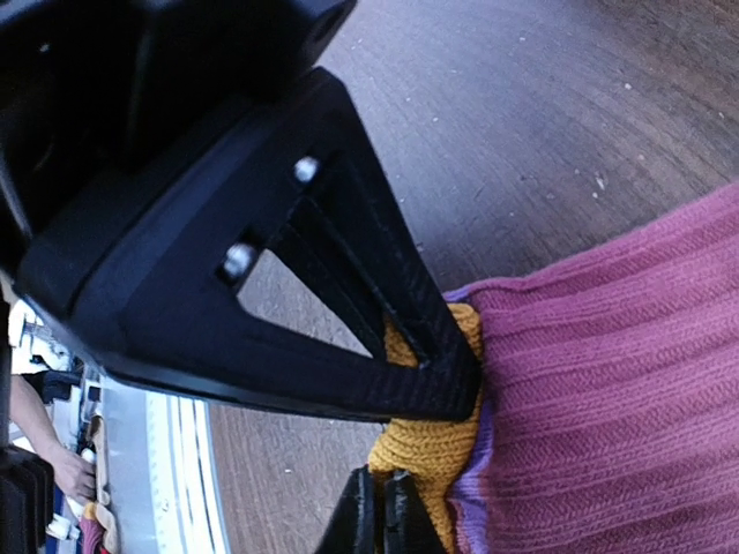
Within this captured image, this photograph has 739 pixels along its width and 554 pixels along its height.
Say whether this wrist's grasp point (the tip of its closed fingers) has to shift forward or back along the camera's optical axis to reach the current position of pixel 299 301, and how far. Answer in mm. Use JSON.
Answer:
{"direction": "forward", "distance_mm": 70}

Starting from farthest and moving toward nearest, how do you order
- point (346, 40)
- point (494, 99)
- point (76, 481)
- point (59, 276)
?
point (76, 481) > point (346, 40) > point (494, 99) > point (59, 276)

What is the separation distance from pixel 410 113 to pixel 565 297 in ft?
0.317

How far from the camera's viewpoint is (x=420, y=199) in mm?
128

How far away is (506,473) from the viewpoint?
78 mm

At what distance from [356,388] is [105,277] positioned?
0.140 ft

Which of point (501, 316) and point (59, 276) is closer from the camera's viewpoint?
point (59, 276)

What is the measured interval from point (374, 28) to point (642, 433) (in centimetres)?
21.8

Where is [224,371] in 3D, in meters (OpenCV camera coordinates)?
(-0.019, 0.012, 0.045)

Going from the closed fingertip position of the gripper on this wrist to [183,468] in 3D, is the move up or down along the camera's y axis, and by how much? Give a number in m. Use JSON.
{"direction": "down", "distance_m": 0.074}

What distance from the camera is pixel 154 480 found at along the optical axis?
0.251 metres

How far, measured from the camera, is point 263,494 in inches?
5.84

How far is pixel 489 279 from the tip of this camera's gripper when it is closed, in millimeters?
60

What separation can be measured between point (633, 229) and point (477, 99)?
71mm

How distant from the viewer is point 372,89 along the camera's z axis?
0.169 metres

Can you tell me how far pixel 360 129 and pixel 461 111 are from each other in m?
0.069

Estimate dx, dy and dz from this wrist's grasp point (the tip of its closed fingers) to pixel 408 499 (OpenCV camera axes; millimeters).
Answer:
(5, -7, -19)

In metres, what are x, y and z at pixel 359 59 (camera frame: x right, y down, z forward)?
(-0.008, -0.115, 0.188)

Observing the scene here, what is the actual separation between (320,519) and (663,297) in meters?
0.128

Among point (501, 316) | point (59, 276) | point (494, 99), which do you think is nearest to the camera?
point (59, 276)

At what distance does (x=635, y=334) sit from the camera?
0.223 feet

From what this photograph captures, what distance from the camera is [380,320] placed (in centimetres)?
9.3

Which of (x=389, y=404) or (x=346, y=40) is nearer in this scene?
(x=389, y=404)

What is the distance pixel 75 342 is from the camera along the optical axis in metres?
0.036

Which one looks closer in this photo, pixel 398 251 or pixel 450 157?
pixel 398 251

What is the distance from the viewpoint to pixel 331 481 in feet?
0.400

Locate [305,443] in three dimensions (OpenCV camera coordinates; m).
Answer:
(-0.026, 0.064, 0.137)
